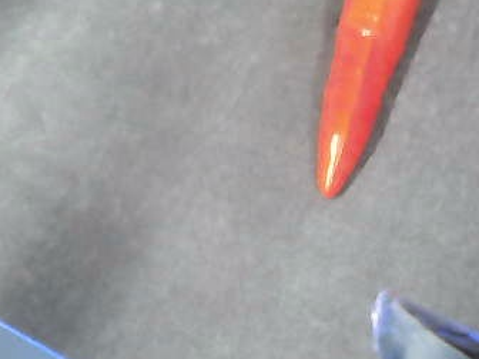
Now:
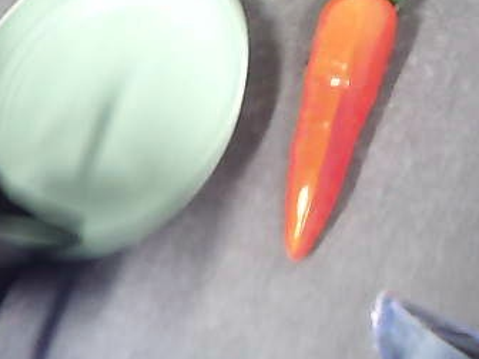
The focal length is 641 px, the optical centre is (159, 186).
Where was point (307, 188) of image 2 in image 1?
[338, 133]
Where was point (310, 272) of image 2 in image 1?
[341, 209]
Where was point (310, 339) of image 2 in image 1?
[342, 270]
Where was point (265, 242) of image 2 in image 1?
[299, 185]
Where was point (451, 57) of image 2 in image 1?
[472, 13]
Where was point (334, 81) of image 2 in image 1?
[365, 33]
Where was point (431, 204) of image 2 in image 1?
[455, 145]
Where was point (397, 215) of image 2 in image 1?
[423, 156]
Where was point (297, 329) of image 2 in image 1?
[329, 261]
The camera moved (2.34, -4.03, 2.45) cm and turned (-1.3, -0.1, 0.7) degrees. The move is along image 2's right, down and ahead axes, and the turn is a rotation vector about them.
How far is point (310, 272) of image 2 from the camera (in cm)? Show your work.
In image 1: (341, 209)
Lens distortion: small
Without the rotation = (341, 209) rotated by (1.3, 0.1, -0.7) degrees = (342, 192)
Parallax in y = 192 − 272 = -80 px
Pixels from centre = 192 − 186 = 6 px
Depth = (focal length × move down − pixels from centre × move ahead) ÷ parallax = (641 × (-4.03) − 6 × 2.45) ÷ (-80) = (-2583.23 − 14.7) ÷ (-80) = -2597.93 ÷ (-80) = 32.5 cm
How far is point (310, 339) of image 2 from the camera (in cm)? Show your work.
In image 1: (342, 270)
Lens distortion: small
Without the rotation = (342, 270) rotated by (1.3, 0.1, -0.7) degrees = (344, 253)
Parallax in y = 253 − 339 = -86 px
Pixels from centre = 253 − 186 = 67 px
Depth = (focal length × move down − pixels from centre × move ahead) ÷ parallax = (641 × (-4.03) − 67 × 2.45) ÷ (-86) = (-2583.23 − 164.15) ÷ (-86) = -2747.38 ÷ (-86) = 31.9 cm
